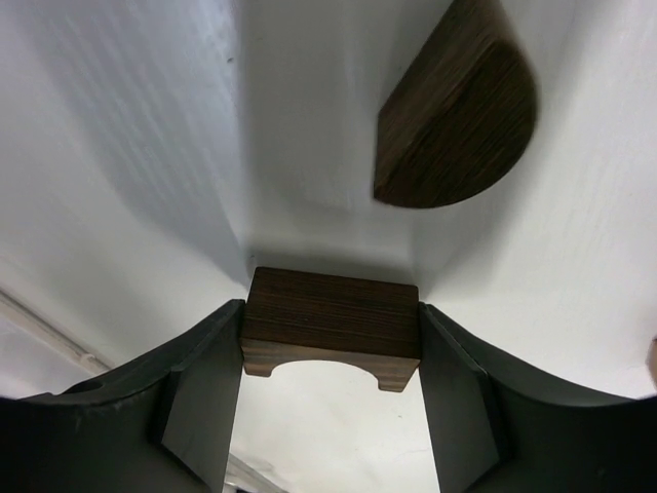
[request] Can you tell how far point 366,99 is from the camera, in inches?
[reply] 3.6 inches
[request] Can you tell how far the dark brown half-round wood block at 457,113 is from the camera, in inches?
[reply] 2.5 inches
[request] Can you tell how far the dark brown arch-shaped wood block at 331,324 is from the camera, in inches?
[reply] 5.1 inches
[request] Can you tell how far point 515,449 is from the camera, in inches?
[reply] 2.6 inches
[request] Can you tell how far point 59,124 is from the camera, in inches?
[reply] 4.2 inches
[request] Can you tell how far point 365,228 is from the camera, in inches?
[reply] 5.0 inches
